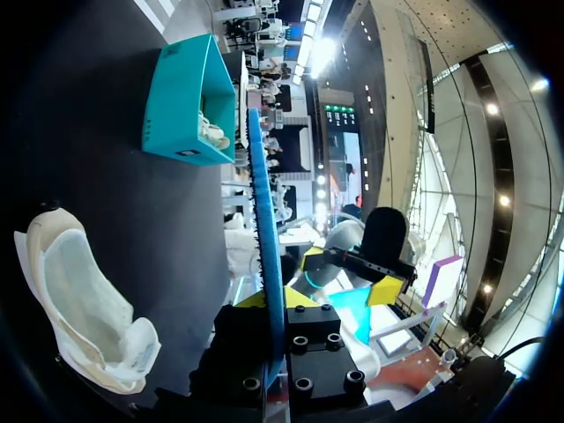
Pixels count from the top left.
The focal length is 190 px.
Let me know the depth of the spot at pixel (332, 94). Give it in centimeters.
569.2 centimeters
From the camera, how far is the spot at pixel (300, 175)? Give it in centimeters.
664.2 centimeters
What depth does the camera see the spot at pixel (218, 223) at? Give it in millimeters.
899 millimeters
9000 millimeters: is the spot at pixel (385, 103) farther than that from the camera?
Nope
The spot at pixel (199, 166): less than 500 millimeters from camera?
Nope
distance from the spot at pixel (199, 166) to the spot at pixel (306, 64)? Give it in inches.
271.6 inches
